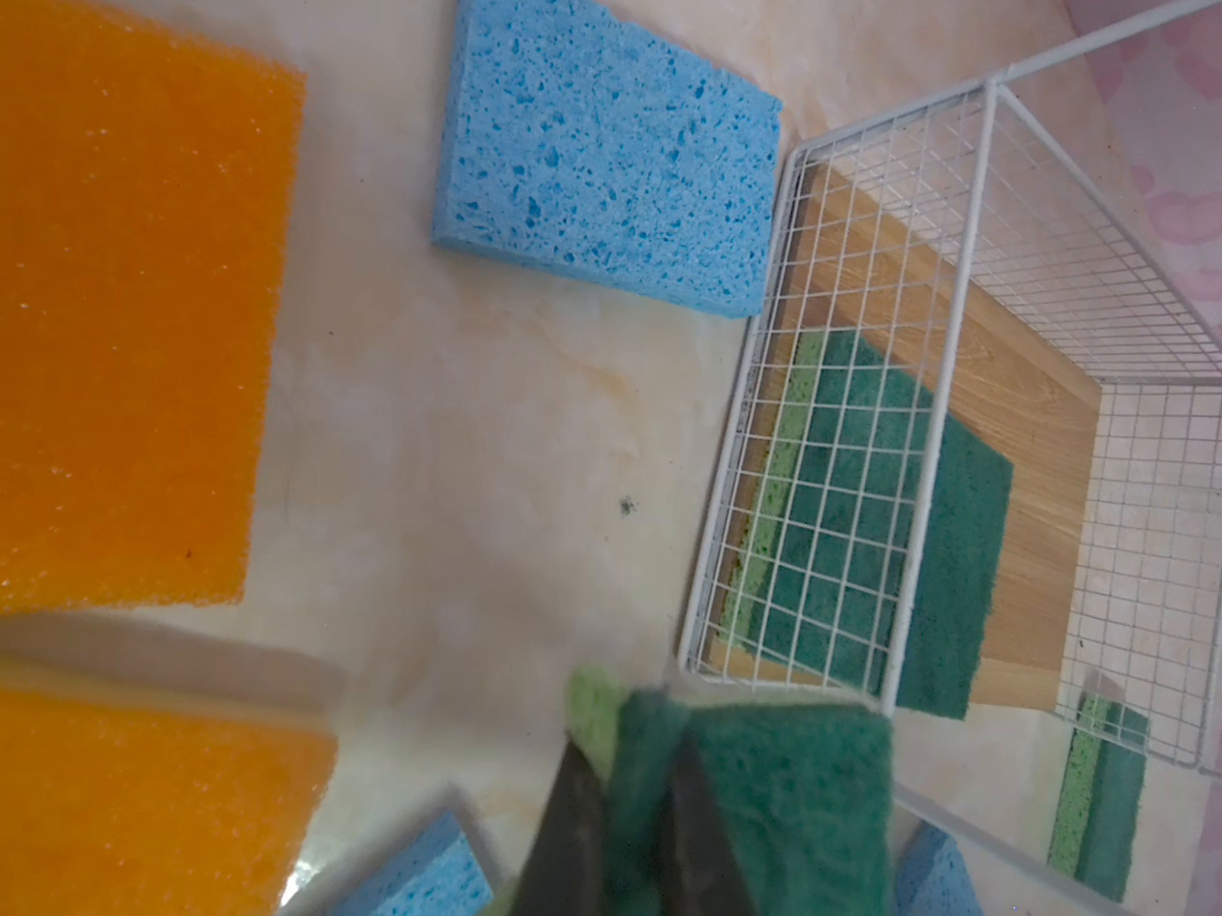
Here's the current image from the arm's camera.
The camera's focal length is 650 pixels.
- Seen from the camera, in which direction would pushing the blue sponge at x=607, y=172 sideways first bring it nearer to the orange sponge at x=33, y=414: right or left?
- left
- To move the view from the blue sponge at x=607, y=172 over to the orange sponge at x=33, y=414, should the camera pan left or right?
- left
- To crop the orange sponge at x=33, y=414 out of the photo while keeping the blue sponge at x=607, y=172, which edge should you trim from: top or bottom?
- bottom
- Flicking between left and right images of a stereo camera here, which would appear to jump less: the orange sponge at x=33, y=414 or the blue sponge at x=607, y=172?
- the blue sponge
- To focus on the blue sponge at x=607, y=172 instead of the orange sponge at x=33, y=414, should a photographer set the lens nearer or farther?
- farther
